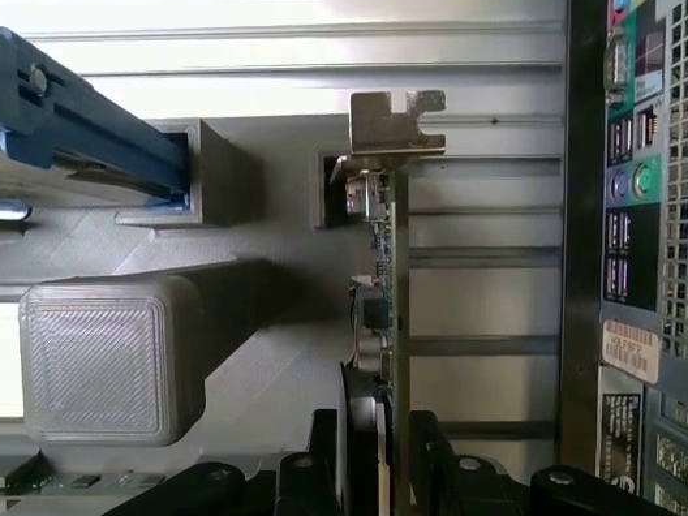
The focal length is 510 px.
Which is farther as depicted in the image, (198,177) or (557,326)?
(557,326)

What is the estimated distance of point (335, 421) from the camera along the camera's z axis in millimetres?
133

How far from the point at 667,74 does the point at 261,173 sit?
15.3 cm

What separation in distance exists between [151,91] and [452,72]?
0.439 feet

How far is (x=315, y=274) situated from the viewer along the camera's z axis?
0.225 metres

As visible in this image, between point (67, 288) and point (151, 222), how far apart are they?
4.15 inches

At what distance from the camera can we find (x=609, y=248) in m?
0.204

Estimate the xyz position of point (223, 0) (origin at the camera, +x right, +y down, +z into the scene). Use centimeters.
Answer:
(-5.3, -11.4, 22.9)

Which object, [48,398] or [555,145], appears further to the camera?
[555,145]

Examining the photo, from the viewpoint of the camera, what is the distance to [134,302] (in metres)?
0.084

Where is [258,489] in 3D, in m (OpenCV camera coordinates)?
(-0.017, 0.047, 0.101)

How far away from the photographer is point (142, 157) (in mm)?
151

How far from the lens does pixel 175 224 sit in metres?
0.190

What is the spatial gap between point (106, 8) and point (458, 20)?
156mm

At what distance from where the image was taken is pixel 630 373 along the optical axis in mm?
188

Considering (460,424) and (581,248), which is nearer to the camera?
(581,248)

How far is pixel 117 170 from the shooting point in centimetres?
13.9

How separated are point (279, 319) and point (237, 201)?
5.5 centimetres

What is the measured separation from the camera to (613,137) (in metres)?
0.202

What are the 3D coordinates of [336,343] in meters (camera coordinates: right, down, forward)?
(-0.003, 0.038, 0.226)

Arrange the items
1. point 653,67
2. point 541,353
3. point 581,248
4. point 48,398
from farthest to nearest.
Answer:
point 541,353, point 581,248, point 653,67, point 48,398

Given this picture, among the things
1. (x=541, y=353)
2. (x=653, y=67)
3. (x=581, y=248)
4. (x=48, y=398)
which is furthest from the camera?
(x=541, y=353)

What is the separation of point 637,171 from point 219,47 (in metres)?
0.178
